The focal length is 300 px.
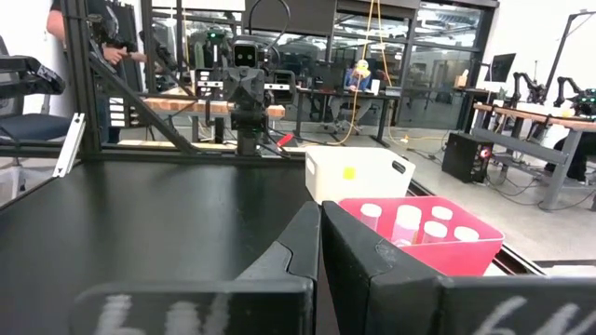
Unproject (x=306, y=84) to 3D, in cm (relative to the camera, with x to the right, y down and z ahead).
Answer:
(15.9, -118.2, 438.2)

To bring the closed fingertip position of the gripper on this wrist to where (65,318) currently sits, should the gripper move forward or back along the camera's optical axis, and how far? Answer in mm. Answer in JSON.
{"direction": "forward", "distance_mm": 175}

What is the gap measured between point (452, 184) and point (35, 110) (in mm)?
3958

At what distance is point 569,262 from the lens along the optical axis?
198.0cm

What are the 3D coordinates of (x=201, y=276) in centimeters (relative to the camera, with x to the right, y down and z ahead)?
(-11.1, 13.0, 35.5)

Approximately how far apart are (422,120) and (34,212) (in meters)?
5.43

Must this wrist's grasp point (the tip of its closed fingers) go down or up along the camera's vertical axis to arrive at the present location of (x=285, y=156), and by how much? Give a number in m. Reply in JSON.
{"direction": "up", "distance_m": 0.042}

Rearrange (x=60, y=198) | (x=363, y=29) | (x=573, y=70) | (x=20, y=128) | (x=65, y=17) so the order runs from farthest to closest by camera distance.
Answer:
(x=363, y=29)
(x=573, y=70)
(x=20, y=128)
(x=65, y=17)
(x=60, y=198)

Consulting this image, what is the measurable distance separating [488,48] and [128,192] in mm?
5665

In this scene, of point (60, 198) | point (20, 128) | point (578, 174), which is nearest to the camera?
point (60, 198)

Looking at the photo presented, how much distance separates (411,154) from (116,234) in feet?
13.70

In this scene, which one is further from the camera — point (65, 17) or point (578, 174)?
point (578, 174)

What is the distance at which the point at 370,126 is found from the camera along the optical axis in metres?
5.07

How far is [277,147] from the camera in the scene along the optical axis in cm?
80.3

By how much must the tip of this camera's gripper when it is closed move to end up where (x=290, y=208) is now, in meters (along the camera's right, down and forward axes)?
(-0.021, 0.057, 0.432)

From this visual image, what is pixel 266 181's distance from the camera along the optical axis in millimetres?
652

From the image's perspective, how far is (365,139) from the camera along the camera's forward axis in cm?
478.2

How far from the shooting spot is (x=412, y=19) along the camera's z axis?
4797 mm

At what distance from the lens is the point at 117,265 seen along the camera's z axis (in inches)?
14.22

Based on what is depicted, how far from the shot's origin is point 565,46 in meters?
3.37

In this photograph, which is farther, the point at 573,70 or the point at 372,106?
the point at 372,106

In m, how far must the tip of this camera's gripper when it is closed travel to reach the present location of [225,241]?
0.35

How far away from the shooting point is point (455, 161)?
345.7cm

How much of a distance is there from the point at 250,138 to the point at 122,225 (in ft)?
1.21

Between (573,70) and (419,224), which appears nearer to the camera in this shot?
(419,224)

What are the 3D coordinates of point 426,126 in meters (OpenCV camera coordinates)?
(2.252, -0.689, 5.198)

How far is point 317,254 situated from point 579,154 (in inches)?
149.23
